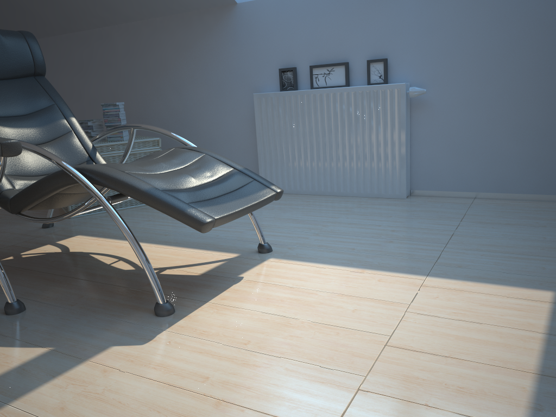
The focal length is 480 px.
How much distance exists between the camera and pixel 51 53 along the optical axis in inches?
195

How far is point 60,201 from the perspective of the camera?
2.31 metres

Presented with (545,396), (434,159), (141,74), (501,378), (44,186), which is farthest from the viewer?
(141,74)

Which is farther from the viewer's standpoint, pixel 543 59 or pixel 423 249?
pixel 543 59

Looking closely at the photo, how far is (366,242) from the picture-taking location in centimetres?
249

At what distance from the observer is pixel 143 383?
4.52ft

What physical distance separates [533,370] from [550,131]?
7.10 feet

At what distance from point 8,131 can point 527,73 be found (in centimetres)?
302

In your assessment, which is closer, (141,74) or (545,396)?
(545,396)

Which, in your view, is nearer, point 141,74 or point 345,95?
point 345,95

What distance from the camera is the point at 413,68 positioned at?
10.8ft

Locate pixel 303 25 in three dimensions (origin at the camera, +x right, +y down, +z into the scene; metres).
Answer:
(0.19, -1.37, 3.60)

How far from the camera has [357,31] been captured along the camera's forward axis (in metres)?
3.42

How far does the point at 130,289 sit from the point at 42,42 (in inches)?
157

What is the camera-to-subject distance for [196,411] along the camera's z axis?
1234mm

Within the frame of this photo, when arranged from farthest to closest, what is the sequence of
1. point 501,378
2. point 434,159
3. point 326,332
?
point 434,159, point 326,332, point 501,378

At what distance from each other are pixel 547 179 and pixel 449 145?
0.64 meters

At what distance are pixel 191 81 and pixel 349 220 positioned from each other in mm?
2102

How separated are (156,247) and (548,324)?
1.91 m

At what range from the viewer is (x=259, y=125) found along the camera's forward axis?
384 centimetres

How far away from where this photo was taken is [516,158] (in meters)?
3.12

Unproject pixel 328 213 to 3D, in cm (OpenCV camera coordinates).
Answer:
(33, 3, 316)

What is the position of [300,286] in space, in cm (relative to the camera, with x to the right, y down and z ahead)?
(9, 32, 199)
